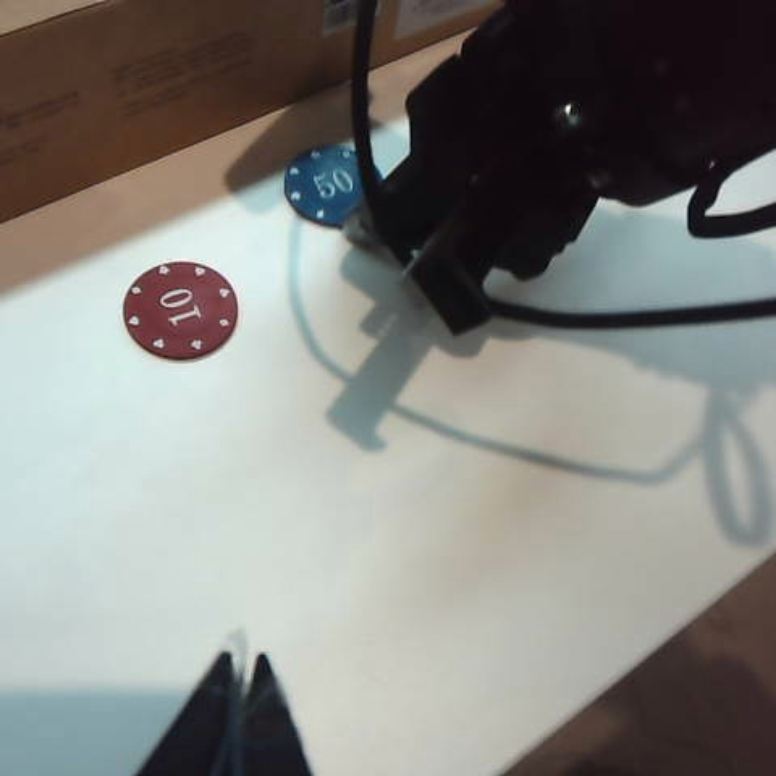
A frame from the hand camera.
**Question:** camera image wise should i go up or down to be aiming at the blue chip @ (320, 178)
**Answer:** Up

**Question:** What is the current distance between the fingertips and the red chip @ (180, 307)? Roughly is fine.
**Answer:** Around 7 inches

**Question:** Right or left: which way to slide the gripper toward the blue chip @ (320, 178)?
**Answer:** Right

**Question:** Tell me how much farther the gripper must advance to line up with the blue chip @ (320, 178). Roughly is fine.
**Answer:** Around 9 inches

